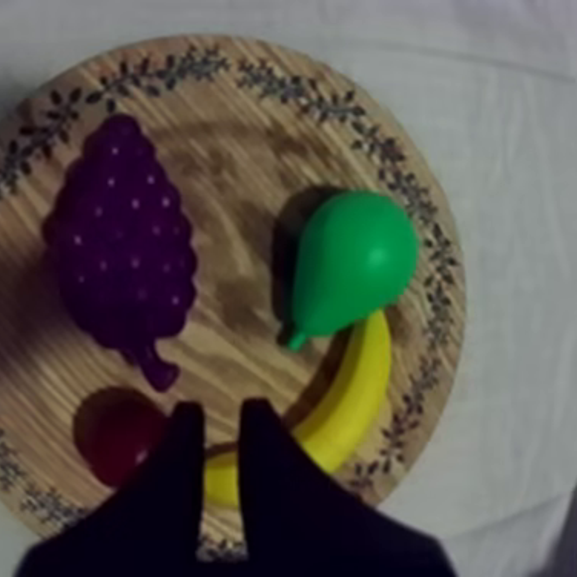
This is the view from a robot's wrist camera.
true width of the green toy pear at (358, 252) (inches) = 2.4
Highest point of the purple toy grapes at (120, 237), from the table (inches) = 2.0
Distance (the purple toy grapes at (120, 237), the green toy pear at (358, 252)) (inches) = 4.7
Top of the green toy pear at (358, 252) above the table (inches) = 2.5
